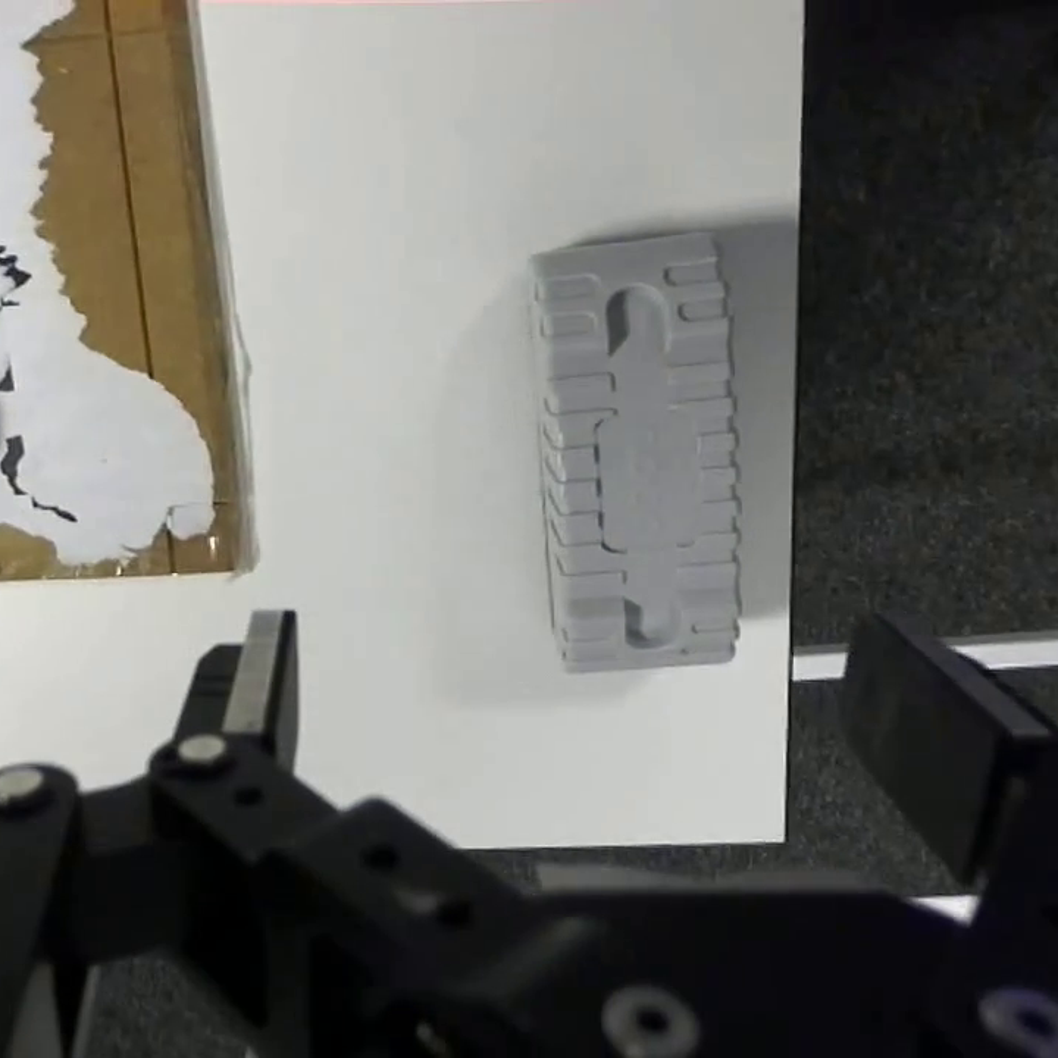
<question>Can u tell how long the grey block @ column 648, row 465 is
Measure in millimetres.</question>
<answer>I'd guess 134 millimetres.</answer>
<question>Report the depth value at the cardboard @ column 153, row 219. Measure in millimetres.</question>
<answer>I'd estimate 361 millimetres.</answer>
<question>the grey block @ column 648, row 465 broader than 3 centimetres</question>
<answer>yes</answer>
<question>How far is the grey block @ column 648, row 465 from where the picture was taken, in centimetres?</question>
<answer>Roughly 31.9 centimetres.</answer>
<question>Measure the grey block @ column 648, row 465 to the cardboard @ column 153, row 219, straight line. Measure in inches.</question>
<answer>I get 7.2 inches.</answer>
